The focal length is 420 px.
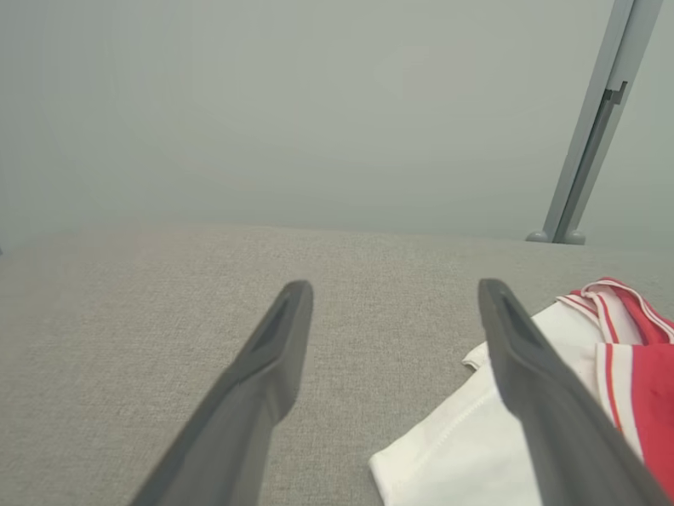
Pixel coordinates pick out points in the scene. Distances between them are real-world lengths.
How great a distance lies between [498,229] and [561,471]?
718 mm

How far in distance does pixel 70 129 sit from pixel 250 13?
0.324 m

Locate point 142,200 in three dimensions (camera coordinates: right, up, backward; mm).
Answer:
(-311, 84, -729)

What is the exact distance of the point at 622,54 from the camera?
22.44 inches

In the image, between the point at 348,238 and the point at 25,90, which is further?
the point at 25,90

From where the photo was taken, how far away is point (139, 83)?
2.089ft

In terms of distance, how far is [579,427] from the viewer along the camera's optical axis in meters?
0.059

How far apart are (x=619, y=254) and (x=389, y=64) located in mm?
403

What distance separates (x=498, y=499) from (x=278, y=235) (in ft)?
1.043

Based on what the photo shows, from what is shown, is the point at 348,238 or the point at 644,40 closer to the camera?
the point at 348,238

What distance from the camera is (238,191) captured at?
0.712m

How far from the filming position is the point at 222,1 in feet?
1.891

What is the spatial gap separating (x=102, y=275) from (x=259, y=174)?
370 millimetres

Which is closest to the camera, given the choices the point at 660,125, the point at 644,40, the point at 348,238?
the point at 348,238

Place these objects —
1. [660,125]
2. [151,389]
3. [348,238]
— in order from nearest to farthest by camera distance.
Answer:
[151,389] → [348,238] → [660,125]

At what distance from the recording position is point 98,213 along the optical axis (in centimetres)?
74.3

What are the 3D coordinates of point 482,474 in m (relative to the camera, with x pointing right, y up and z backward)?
(0.063, -0.097, -0.172)

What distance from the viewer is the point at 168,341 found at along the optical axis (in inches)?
11.31

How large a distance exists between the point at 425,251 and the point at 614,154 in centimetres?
48.3

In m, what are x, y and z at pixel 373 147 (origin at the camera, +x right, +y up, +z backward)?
(0.058, 0.166, -0.663)

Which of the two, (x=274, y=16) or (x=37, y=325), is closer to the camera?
(x=37, y=325)

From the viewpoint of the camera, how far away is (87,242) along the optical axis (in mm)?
423

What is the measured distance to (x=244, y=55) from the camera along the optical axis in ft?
2.000
